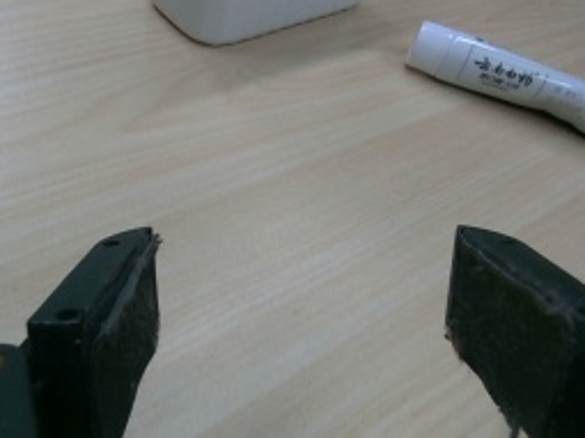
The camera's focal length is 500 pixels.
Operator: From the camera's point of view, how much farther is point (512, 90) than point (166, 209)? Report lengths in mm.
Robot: 92
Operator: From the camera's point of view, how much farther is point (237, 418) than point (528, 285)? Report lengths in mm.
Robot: 80
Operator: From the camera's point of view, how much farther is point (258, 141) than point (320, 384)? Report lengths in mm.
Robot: 69
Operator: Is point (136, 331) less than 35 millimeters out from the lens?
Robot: no
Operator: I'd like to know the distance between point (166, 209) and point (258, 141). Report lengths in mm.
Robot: 63
